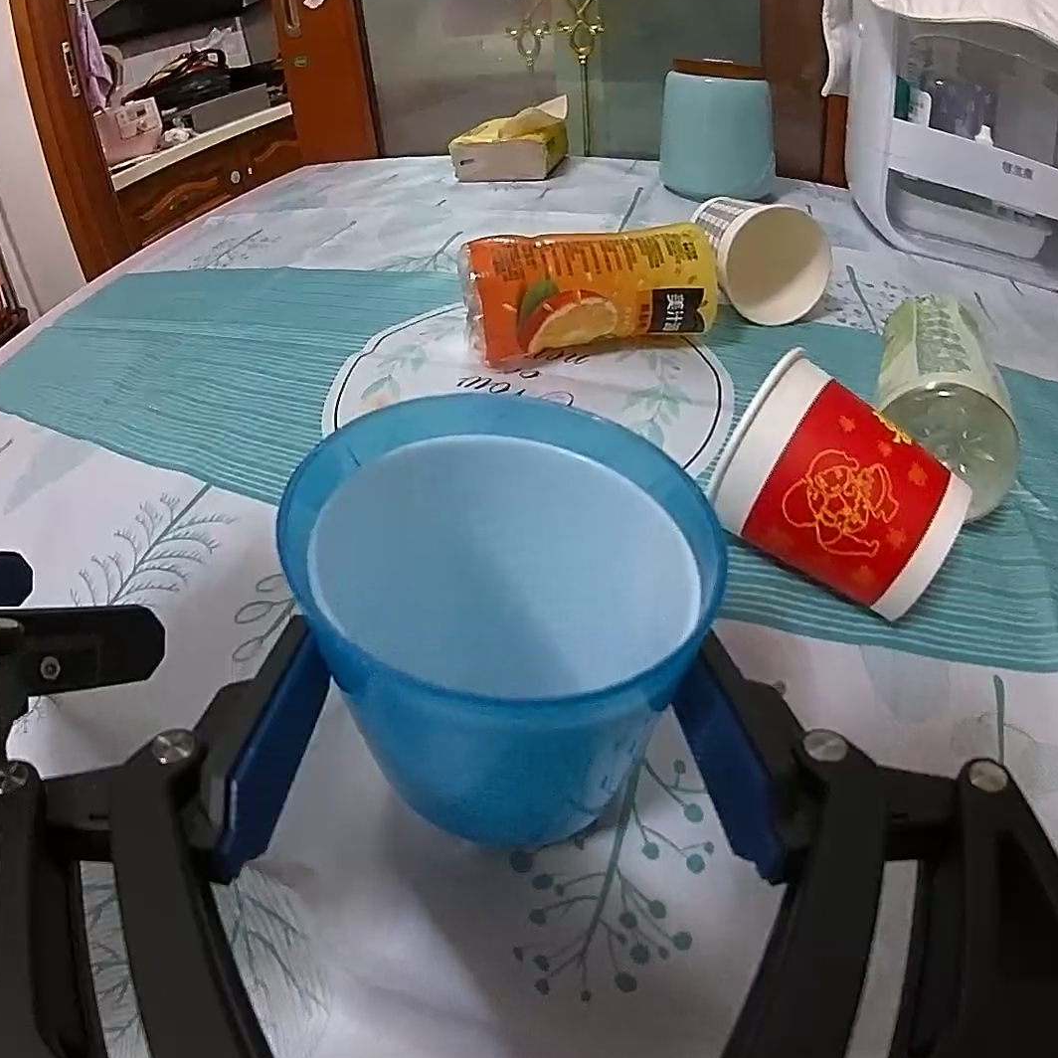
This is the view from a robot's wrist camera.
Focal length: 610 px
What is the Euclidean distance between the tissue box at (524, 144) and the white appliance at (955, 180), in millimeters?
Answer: 409 mm
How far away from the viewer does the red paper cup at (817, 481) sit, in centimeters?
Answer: 16.0 cm
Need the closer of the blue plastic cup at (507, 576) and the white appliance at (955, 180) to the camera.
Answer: The blue plastic cup
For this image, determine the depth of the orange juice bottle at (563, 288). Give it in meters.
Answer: 0.276 m
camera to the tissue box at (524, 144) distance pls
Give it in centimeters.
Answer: 55.5 cm
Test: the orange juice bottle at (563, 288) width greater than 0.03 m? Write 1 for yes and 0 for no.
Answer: 1
